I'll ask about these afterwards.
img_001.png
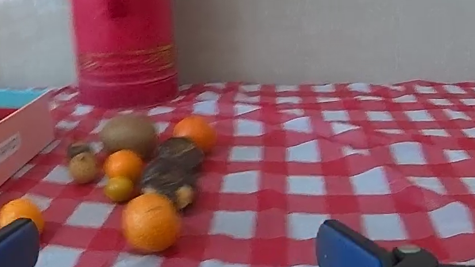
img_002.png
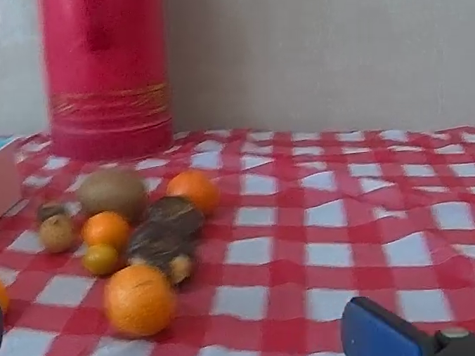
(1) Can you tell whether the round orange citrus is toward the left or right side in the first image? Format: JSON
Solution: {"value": "left"}
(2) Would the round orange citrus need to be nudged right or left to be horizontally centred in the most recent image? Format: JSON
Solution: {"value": "right"}
